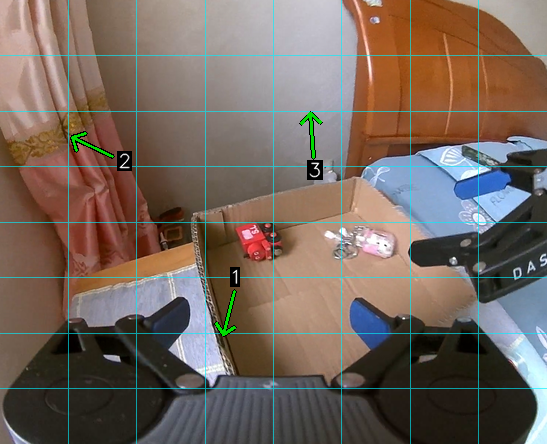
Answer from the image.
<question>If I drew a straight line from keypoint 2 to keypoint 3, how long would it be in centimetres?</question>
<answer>71.8</answer>
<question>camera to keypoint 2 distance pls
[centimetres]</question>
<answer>38.9</answer>
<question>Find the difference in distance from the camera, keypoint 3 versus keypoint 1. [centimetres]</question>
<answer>65.2</answer>
